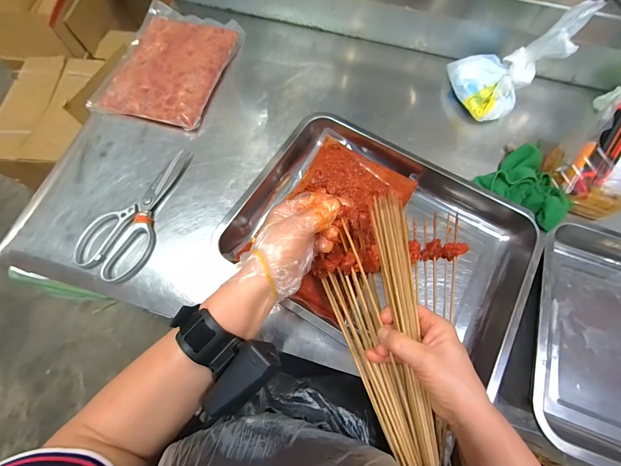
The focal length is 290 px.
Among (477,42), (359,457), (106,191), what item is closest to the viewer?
(359,457)

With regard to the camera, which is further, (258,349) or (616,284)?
(616,284)

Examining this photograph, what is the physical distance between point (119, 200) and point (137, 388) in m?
0.320

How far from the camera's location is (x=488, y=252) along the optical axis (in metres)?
0.434

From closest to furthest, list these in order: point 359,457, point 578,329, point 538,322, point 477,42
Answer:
point 359,457
point 538,322
point 578,329
point 477,42

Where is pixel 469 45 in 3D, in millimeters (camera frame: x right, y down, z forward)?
(305, -359, 536)

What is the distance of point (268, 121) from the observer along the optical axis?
20.15 inches

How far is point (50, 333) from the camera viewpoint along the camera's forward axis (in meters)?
1.063

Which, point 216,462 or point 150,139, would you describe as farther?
point 150,139

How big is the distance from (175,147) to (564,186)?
2.078ft

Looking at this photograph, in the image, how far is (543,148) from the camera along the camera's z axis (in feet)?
1.612

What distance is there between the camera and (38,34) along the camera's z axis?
1391 mm

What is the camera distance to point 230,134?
0.511 metres

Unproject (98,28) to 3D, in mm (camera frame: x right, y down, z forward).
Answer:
(-957, -927, 1332)

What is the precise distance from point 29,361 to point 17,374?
0.186 feet

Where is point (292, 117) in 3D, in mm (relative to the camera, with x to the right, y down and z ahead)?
(-31, -207, 516)

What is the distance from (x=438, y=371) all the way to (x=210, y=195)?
1.290 feet

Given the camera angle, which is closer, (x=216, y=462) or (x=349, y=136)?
(x=216, y=462)

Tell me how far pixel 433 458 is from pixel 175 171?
50.8cm

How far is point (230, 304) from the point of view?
265 mm

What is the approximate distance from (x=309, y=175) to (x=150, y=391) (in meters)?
0.329

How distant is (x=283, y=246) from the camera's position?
273mm

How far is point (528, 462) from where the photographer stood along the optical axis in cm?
23.3
